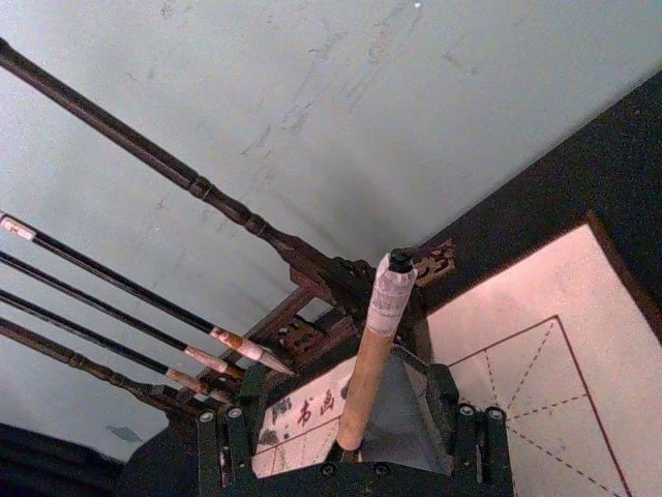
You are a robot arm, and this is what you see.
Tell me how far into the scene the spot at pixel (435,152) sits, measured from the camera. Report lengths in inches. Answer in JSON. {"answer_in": 13.4}
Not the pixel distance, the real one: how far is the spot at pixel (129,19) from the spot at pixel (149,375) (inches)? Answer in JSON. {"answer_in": 20.8}
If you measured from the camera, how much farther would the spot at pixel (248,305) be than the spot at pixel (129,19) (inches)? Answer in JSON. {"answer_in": 8.3}
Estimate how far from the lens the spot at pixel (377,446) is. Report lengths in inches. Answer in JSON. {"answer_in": 8.4}
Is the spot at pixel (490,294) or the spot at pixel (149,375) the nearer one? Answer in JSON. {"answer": "spot at pixel (490,294)"}
